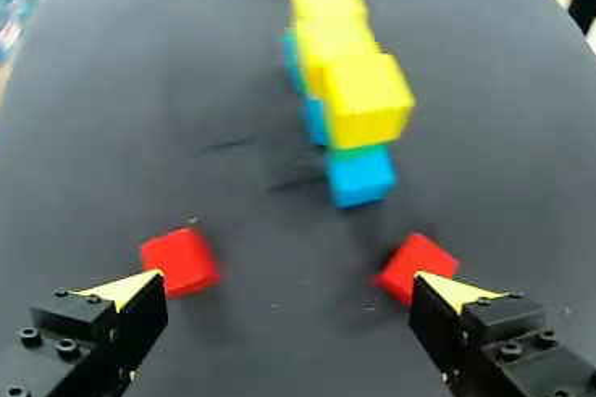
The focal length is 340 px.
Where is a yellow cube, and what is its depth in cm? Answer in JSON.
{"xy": [370, 104], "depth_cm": 13.6}
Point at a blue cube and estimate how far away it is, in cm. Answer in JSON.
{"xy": [362, 178], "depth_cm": 18.4}
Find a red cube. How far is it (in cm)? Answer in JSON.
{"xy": [420, 254], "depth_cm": 16.5}
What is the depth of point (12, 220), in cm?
21.2
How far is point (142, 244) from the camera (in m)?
0.20
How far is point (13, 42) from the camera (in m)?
1.43
